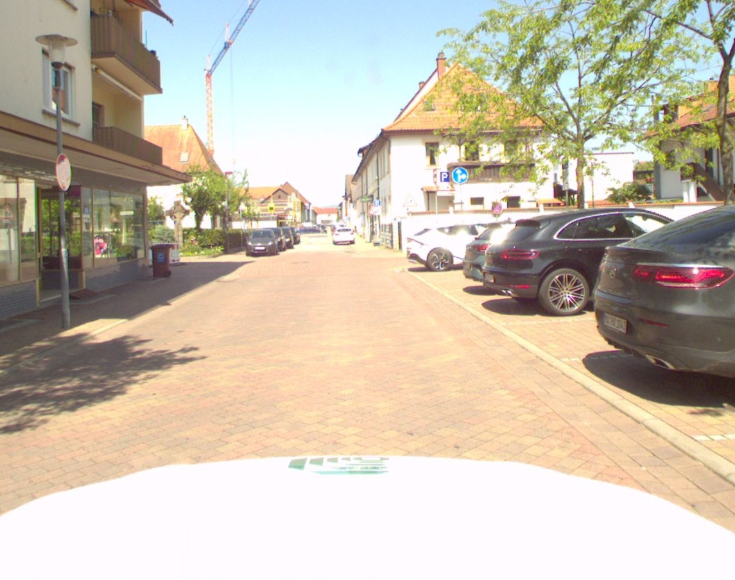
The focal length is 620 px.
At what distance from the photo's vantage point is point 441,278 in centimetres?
1717

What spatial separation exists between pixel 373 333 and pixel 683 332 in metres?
4.58

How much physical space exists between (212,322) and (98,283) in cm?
742

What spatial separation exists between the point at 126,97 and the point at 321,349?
1590 centimetres

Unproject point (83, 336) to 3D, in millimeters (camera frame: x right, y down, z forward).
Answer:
(-4239, 666, 9119)

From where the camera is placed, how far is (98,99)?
18.7m

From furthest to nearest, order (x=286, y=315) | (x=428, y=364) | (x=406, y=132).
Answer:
(x=406, y=132)
(x=286, y=315)
(x=428, y=364)

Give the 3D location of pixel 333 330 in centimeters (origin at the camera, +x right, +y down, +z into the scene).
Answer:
(-52, 54, 903)

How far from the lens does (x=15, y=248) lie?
1191 cm

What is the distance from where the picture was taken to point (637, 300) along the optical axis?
205 inches

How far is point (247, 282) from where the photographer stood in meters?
18.0

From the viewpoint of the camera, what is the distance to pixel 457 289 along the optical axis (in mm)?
14352

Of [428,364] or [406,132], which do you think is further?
[406,132]

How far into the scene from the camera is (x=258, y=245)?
1343 inches

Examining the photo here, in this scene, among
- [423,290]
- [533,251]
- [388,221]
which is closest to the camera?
[533,251]

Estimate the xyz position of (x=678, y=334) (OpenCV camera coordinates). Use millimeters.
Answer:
(2303, 305, 4879)

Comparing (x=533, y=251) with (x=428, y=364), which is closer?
(x=428, y=364)

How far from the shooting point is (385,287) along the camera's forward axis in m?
15.6

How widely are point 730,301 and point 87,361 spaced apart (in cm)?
667

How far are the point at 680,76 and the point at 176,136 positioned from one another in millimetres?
61945

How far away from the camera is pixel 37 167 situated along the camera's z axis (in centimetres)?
1254

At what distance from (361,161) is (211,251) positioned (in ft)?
86.0

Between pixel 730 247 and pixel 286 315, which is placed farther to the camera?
pixel 286 315
